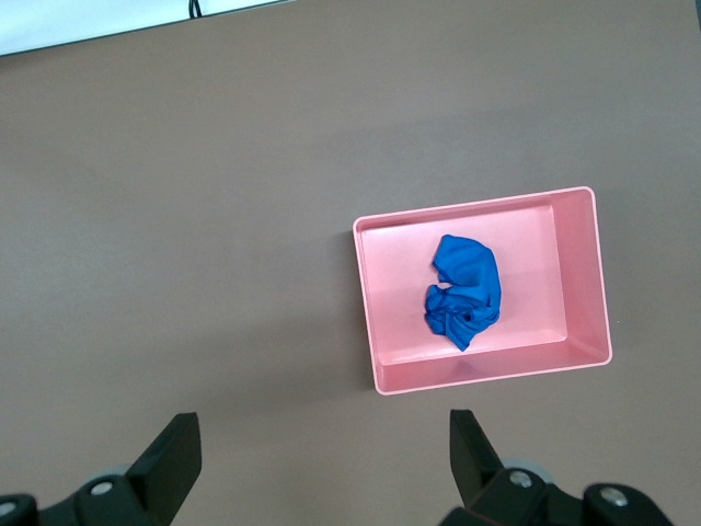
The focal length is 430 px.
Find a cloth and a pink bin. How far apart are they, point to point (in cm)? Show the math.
Cloth: at (461, 309), depth ≈ 62.5 cm
Pink bin: at (551, 328), depth ≈ 66.4 cm
Gap across the image ≈ 15.6 cm
Depth gap = 66.4 - 62.5 = 3.9 cm
Distance = √(gap across the image² + depth gap²) = √(15.6² + 3.9²) = 16.1 cm
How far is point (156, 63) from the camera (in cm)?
65.0
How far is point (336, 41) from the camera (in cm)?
64.4
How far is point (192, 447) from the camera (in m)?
0.14
